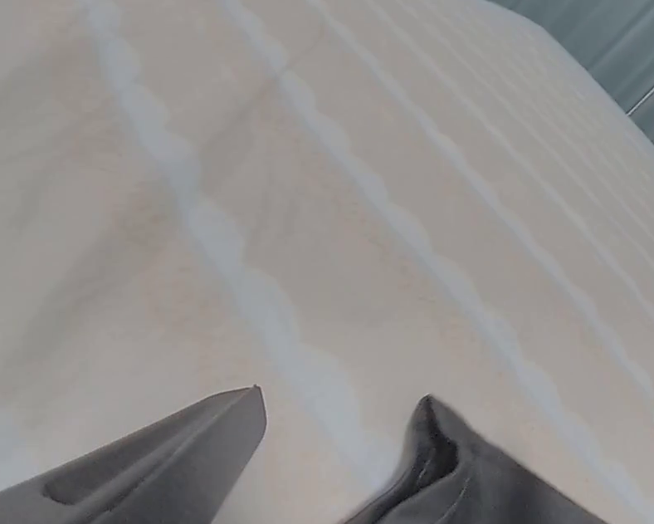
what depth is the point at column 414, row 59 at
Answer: 30 centimeters
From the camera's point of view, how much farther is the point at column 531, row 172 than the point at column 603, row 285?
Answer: 5 centimeters
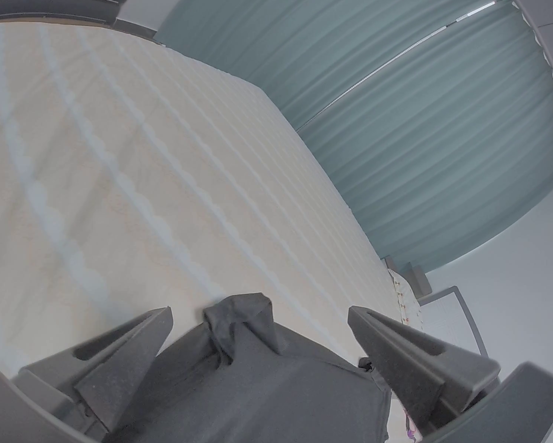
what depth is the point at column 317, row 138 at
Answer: 132 centimeters
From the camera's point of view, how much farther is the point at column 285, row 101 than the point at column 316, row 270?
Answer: 87 centimeters
